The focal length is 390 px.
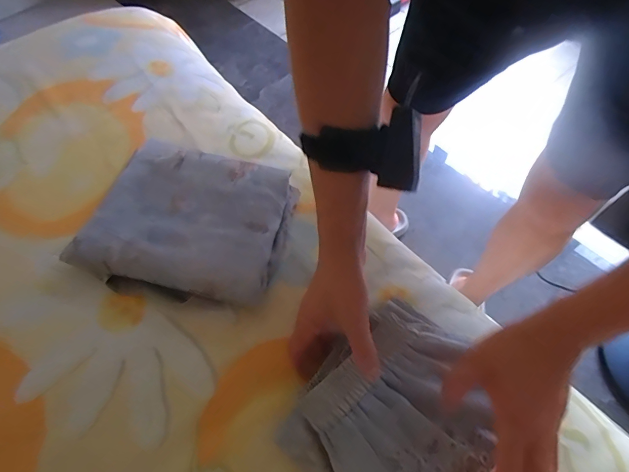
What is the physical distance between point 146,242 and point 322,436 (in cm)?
31.0

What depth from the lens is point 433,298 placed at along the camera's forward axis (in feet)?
1.696

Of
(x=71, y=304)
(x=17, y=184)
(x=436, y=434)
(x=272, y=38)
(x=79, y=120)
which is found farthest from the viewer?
(x=272, y=38)

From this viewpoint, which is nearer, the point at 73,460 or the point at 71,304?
the point at 73,460

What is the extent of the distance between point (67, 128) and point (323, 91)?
1.689 ft

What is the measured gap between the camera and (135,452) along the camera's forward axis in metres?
0.412

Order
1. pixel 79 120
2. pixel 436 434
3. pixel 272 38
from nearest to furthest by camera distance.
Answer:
pixel 436 434 → pixel 79 120 → pixel 272 38

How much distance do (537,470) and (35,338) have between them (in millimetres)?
557

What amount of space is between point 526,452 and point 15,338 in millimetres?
570

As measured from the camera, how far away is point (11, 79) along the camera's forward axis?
70.0 centimetres

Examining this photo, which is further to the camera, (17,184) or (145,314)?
(17,184)

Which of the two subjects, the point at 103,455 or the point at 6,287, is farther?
the point at 6,287

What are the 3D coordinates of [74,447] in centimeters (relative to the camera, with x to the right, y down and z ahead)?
(-25.4, 22.4, 41.1)

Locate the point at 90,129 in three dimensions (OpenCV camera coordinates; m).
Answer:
(-0.356, -0.170, 0.619)

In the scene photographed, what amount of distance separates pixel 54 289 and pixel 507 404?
53.6cm

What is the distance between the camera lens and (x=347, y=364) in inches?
16.04

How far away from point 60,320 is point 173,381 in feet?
0.588

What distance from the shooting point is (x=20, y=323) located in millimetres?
493

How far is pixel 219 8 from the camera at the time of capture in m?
1.681

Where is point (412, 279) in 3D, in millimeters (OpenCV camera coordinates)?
(133, 60, 528)

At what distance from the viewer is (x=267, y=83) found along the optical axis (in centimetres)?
134.0

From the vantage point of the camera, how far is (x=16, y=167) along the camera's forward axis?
0.604 metres

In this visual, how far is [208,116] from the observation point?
66.1 centimetres
